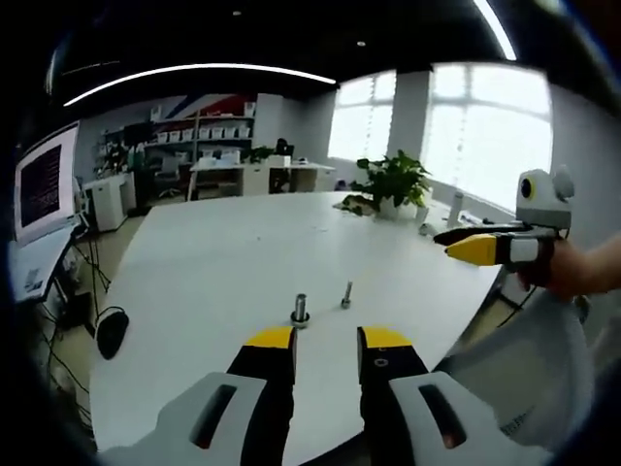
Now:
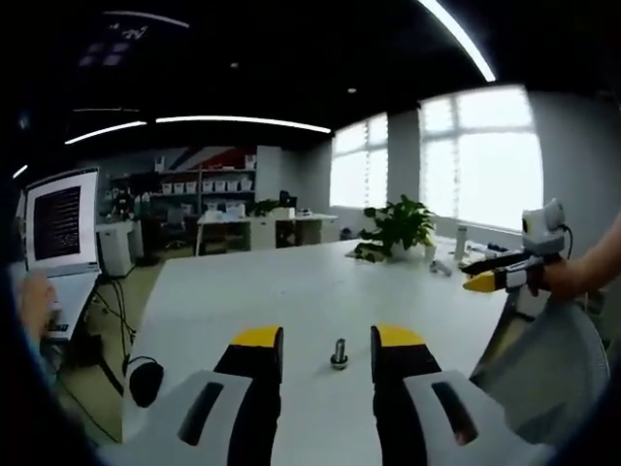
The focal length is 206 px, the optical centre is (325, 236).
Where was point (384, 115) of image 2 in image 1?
[393, 72]
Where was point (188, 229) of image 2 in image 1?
[182, 177]
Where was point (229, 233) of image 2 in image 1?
[223, 179]
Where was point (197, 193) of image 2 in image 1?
[193, 141]
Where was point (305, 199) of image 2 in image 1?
[303, 148]
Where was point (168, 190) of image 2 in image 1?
[163, 139]
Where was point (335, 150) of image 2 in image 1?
[338, 102]
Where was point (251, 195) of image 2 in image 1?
[248, 142]
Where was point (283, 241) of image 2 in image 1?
[277, 188]
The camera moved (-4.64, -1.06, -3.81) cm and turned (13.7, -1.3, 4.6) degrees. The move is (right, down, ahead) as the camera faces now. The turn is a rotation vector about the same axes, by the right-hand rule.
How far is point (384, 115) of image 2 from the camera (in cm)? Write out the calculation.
Match in image 1: (393, 72)
Lens distortion: too large to triangulate
Depth by eye ≈ 313.3 cm
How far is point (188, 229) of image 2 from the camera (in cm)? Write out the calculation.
Match in image 1: (182, 177)
Lens distortion: too large to triangulate
Depth by eye ≈ 428.9 cm
